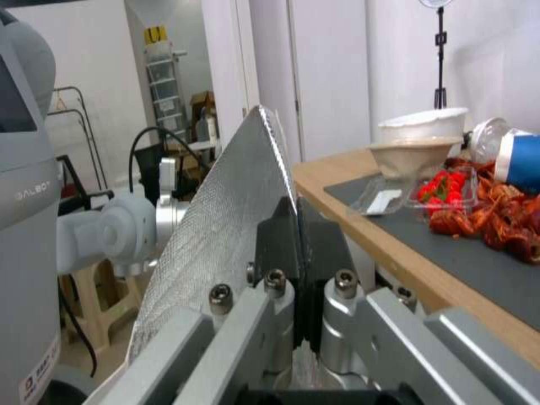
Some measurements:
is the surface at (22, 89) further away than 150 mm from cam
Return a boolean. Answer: True
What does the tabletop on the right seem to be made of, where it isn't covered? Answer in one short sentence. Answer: It seems to be made of wood.
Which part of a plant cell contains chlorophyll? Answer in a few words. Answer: The chloroplasts
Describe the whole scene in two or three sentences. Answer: A gripper with metal links and dark fingers is in the foreground, holding a silvery, textured sheet or bag. To the right is a wooden table with a dark mat, holding bowls, a clear container of red items and a pile of what look like cooked crayfish. On the left is a white robot arm, with a stool, a ladder and some clutter in the room behind it.
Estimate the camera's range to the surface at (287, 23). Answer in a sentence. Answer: The surface at (287, 23) appears at a camera distance of 1221 mm.
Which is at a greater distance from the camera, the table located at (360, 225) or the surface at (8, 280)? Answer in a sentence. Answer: Of the table located at (360, 225) and the surface at (8, 280), the more distant from the viewpoint is the table located at (360, 225).
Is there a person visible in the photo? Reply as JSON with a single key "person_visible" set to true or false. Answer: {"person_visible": false}
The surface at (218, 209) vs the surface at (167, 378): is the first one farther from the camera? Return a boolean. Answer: True
